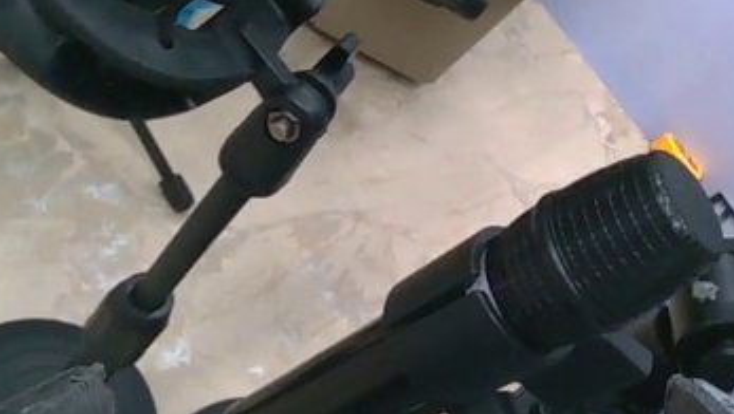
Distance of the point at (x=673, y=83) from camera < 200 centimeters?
Yes.
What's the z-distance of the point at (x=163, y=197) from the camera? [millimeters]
Roughly 544 millimeters.
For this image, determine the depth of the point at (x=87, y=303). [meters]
It's 0.484 meters away.
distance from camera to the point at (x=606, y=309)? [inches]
Close to 9.7 inches.
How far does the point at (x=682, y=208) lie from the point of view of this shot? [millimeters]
Estimated at 238 millimeters.
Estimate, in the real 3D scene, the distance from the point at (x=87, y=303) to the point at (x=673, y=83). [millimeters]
Approximately 620 millimeters.
